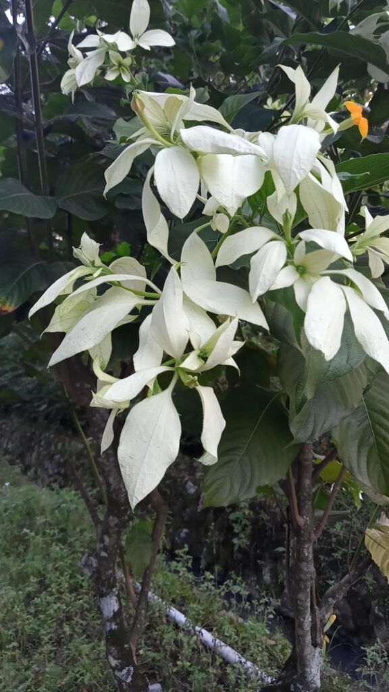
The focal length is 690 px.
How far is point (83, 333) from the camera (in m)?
0.627
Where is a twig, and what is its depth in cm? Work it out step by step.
Pixel: (150, 567)
Opposite edges: (134, 650), (159, 492)
Size in pixels = sqrt((159 - 134)^2 + (650 - 492)^2) = 160 px
Physical size ≈ 31.5 cm
Distance from the camera = focal length * physical size / size in pixels = 690 * 31.5 / 160 = 135.8 cm
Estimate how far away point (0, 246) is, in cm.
111.0
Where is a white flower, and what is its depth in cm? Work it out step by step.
Pixel: (315, 103)
Opposite edges: (298, 65), (333, 132)
Size in pixels = sqrt((333 - 298)^2 + (132 - 65)^2) = 76 px
Physical size ≈ 7.3 cm
Distance from the camera = focal length * physical size / size in pixels = 690 * 7.3 / 76 = 66.3 cm
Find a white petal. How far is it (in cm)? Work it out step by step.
Pixel: (148, 445)
Opposite edges: (132, 506), (167, 390)
Size in pixels = sqrt((167 - 132)^2 + (506 - 390)^2) = 121 px
Physical size ≈ 10.1 cm
Distance from the camera = focal length * physical size / size in pixels = 690 * 10.1 / 121 = 57.6 cm
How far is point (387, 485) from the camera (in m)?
0.896
